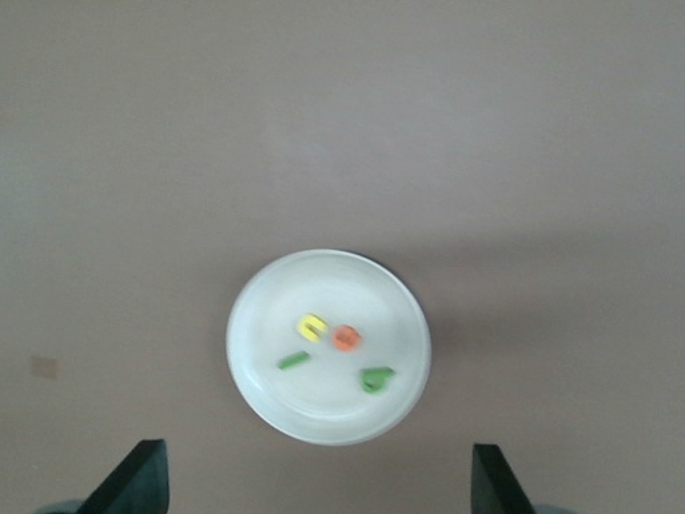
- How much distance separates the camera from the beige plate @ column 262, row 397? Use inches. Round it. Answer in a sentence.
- The beige plate @ column 262, row 397 lies at roughly 21 in from the camera.
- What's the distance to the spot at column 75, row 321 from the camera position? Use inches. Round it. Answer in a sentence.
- The spot at column 75, row 321 sits 22 in from the camera.
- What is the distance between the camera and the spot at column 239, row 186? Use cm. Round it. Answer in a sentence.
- From the viewpoint of this photo, the spot at column 239, row 186 is 52 cm away.
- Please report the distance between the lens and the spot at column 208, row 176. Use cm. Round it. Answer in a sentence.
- The camera is separated from the spot at column 208, row 176 by 52 cm.
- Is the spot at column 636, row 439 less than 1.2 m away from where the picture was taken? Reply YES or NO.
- YES
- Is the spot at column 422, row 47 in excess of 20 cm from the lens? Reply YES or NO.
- YES
